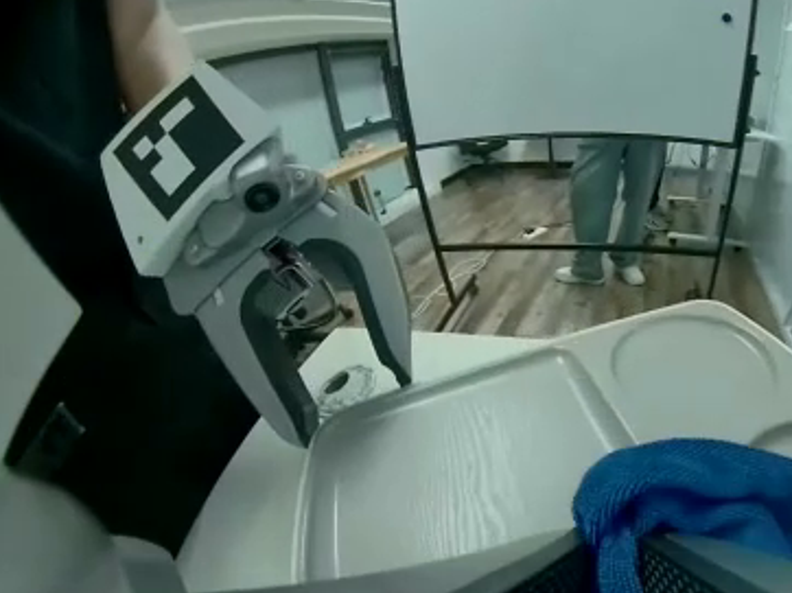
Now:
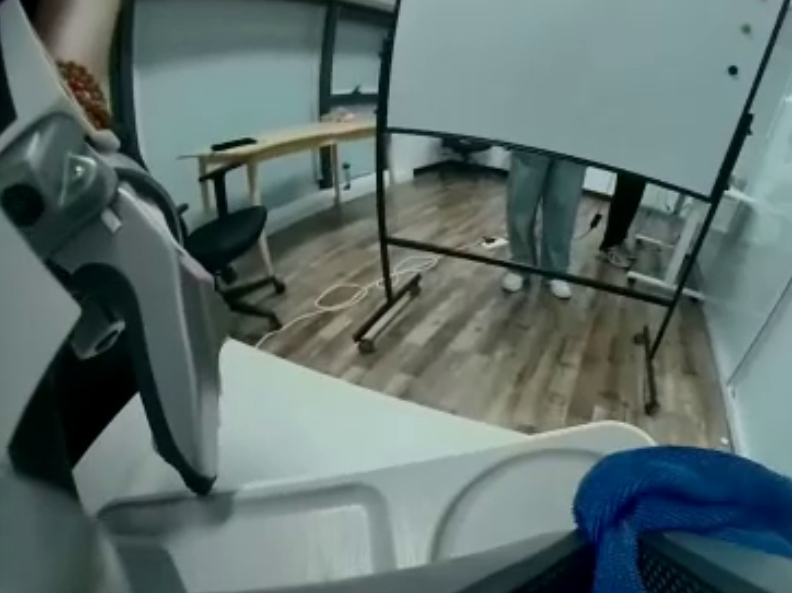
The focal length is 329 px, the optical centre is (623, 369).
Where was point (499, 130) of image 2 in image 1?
[521, 125]
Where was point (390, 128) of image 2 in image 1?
[417, 145]
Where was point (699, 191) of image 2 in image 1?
[721, 139]
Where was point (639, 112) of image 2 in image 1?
[648, 78]
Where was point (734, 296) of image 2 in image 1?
[777, 237]
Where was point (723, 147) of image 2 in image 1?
[735, 93]
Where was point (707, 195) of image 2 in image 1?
[731, 142]
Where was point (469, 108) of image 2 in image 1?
[479, 110]
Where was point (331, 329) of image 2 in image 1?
hidden
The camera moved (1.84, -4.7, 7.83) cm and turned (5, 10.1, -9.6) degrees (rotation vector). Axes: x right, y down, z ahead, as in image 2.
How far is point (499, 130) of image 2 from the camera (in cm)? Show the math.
In image 1: (521, 125)
Lens distortion: too large to triangulate
Estimated depth ≈ 91.3 cm
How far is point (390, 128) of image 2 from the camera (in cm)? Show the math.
In image 1: (417, 145)
Lens distortion: too large to triangulate
Estimated depth ≈ 85.6 cm
